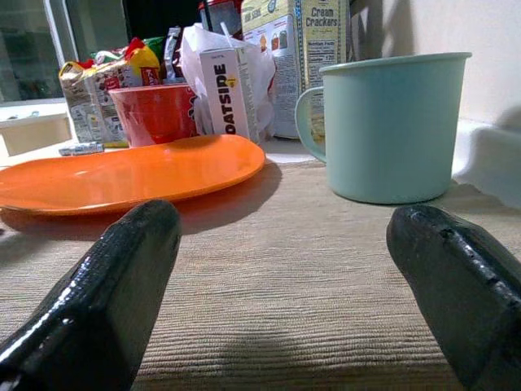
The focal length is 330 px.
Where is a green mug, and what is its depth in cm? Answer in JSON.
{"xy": [391, 109], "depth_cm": 17.6}
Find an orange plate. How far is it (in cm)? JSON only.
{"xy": [109, 171], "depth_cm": 32.7}
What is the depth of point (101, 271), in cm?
6.2
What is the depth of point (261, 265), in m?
0.141
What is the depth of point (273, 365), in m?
0.092
